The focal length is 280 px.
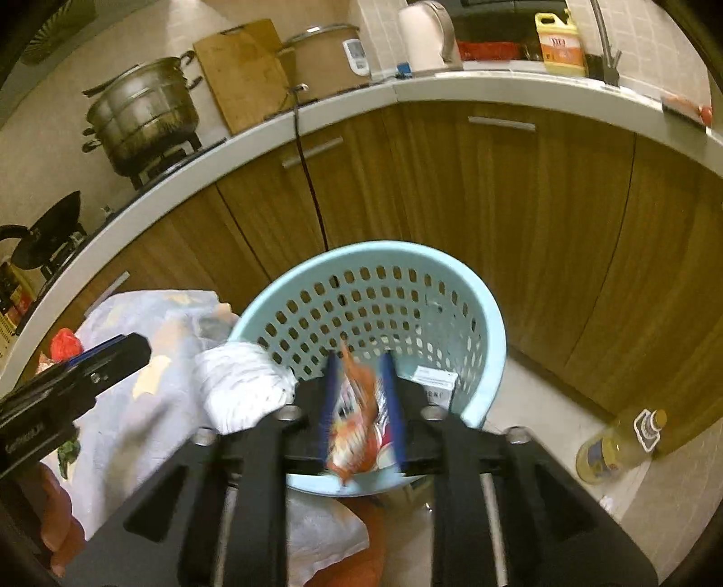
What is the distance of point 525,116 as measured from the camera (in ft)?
1.099

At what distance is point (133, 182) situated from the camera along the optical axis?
1.682ft

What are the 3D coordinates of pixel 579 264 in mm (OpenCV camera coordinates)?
(422, -58, 415)

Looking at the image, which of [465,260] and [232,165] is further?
[465,260]

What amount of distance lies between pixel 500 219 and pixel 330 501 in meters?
0.589

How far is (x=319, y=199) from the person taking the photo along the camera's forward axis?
0.561 metres

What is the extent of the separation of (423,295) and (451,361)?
3.89 inches

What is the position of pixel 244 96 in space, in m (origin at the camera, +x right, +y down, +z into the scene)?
(-0.412, -0.702, 0.736)

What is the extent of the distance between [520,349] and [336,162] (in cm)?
71.2

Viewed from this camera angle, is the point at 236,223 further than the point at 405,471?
Yes

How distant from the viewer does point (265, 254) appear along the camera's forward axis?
0.545 m

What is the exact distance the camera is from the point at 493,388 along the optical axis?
0.548ft

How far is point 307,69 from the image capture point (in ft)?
1.893

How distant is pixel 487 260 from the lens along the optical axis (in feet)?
2.128

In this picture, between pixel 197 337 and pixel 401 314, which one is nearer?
pixel 197 337

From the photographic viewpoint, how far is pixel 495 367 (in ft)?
0.580

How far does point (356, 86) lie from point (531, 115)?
0.527 metres

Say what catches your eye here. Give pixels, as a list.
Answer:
- orange snack packet (359, 424)
